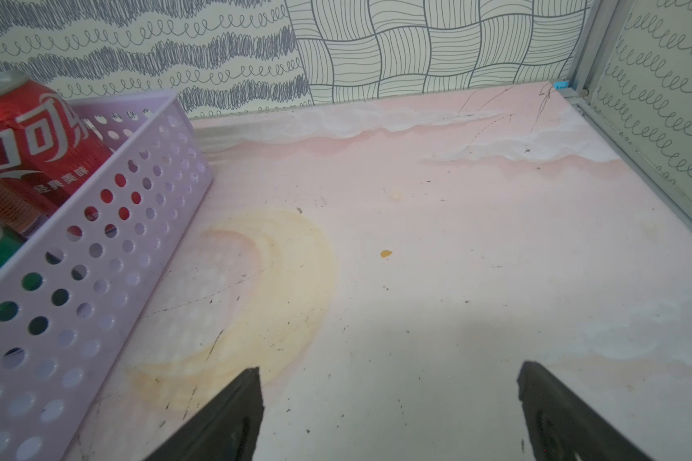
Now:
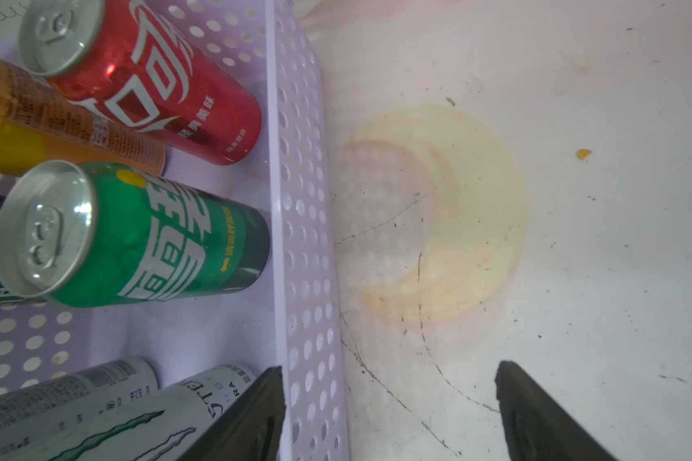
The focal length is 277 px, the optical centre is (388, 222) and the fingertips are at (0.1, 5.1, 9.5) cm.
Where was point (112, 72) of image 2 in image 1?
out of view
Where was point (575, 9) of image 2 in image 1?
[398, 167]
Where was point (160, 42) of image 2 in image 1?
[54, 118]
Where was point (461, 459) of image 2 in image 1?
out of view
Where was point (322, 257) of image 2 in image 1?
[108, 317]
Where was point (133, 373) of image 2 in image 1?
out of view
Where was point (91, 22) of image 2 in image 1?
out of view
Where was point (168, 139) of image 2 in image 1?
[22, 192]
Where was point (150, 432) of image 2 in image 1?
out of view
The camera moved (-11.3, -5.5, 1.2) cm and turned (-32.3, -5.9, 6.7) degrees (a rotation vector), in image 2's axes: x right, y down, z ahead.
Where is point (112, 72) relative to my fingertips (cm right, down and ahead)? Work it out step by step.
Same point in image 1: out of view, so can't triangulate
Depth ≈ 14.1 cm
Right of the camera ≈ -14.1 cm
Down from the camera ≈ -7.1 cm
Offset = (right, down, depth) - fingertips = (-14.1, -7.1, 14.1) - (0.1, 5.1, 9.5) = (-14.2, -12.2, 4.6) cm
Between the fingers? no
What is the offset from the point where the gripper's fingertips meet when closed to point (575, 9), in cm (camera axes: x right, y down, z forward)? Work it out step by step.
Same point in image 1: (398, 167)
Lens distortion: small
With the camera's turn undone = (398, 167) rotated by (32.3, 5.9, -6.7) degrees = (416, -46)
Parallax in x = 416 - 575 = -159 px
Pixels from centre = 416 - 388 = 28 px
Depth = (focal length * move right - pixels from centre * move ahead) / parallax = (277 * (-11.3) - 28 * 1.2) / (-159) = (-3130.1 - 33.6) / (-159) = -3163.7 / (-159) = 19.9 cm
Right of the camera ≈ 13.5 cm
Down from the camera ≈ -14.3 cm
Offset = (right, down, depth) - fingertips = (13.5, -14.3, 19.9) - (0.1, 5.1, 9.5) = (13.4, -19.4, 10.4) cm
Between the fingers? no
